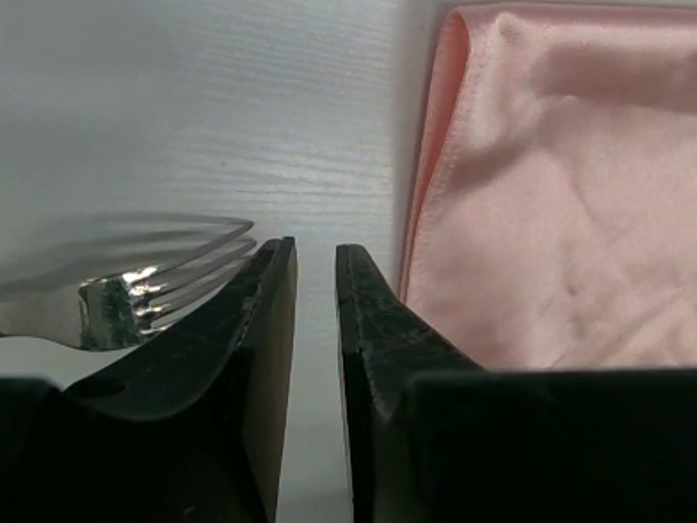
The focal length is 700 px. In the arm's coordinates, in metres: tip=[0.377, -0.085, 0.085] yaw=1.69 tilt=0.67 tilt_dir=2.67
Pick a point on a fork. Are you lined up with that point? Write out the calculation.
Fork: pixel (70, 308)
Where the gripper would land, going straight down: (223, 153)
Offset right in the image ≈ -0.050 m
Offset up in the image ≈ -0.037 m
Image right, in the arm's axes = (cos(yaw), sin(yaw)) = (cos(1.69), sin(1.69)) = (-0.119, 0.993)
Image up, in the arm's axes = (-sin(yaw), cos(yaw)) = (-0.993, -0.119)
Move = offset right × image right + offset up × image up = -0.050 × (-0.119, 0.993) + (-0.037) × (-0.993, -0.119) = (0.043, -0.045) m
Goal = tip + move = (0.377, -0.085) + (0.043, -0.045) = (0.420, -0.130) m
Distance to move = √(0.043² + (-0.045)²) = 0.062 m
Lined up (within 0.02 m)? 0.062 ≥ 0.02, so no
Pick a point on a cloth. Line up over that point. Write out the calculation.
Cloth: pixel (633, 177)
Where the gripper would land, going straight down: (223, 153)
Offset right in the image ≈ 0.170 m
Offset up in the image ≈ -0.032 m
Image right, in the arm's axes = (cos(yaw), sin(yaw)) = (cos(1.69), sin(1.69)) = (-0.119, 0.993)
Image up, in the arm's axes = (-sin(yaw), cos(yaw)) = (-0.993, -0.119)
Move = offset right × image right + offset up × image up = 0.170 × (-0.119, 0.993) + (-0.032) × (-0.993, -0.119) = (0.012, 0.173) m
Goal = tip + move = (0.377, -0.085) + (0.012, 0.173) = (0.389, 0.088) m
Distance to move = √(0.012² + 0.173²) = 0.173 m
Lined up already (within 0.02 m)? 0.173 ≥ 0.02, so no
